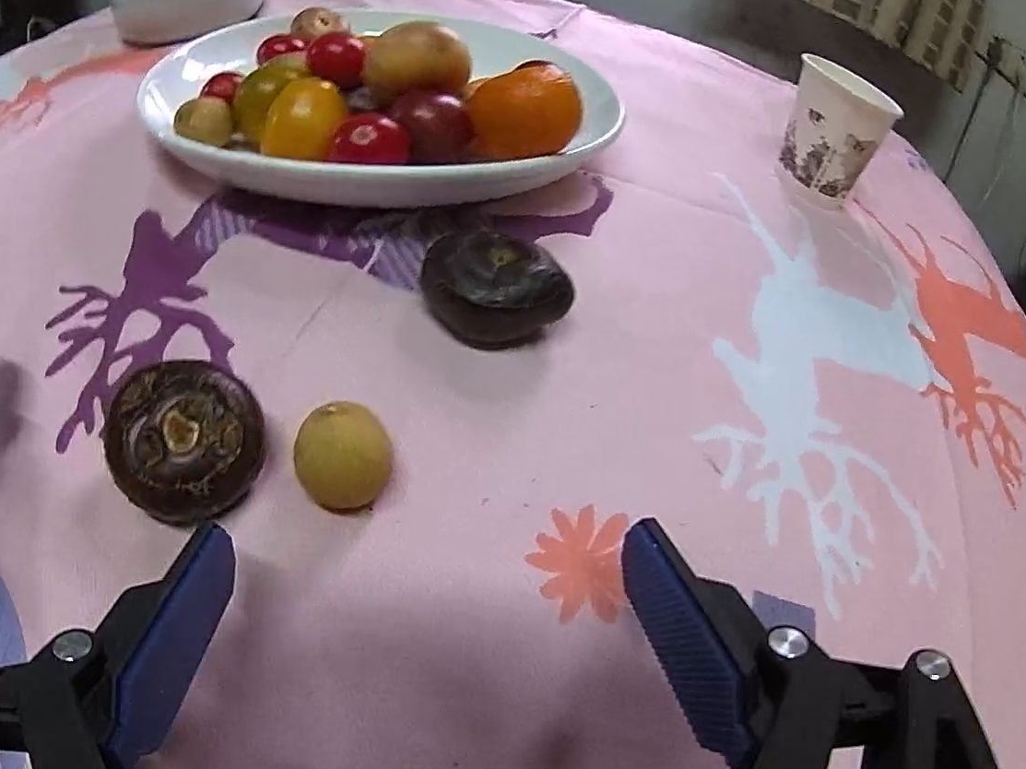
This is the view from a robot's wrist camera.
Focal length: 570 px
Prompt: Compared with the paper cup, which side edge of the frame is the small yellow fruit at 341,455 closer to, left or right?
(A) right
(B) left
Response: (B) left

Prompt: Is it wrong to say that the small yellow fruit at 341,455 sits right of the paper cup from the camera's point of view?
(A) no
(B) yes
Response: (B) yes

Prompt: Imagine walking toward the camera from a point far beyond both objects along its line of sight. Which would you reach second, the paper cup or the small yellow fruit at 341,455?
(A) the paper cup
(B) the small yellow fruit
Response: (B) the small yellow fruit

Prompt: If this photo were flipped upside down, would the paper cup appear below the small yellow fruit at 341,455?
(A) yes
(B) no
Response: (A) yes

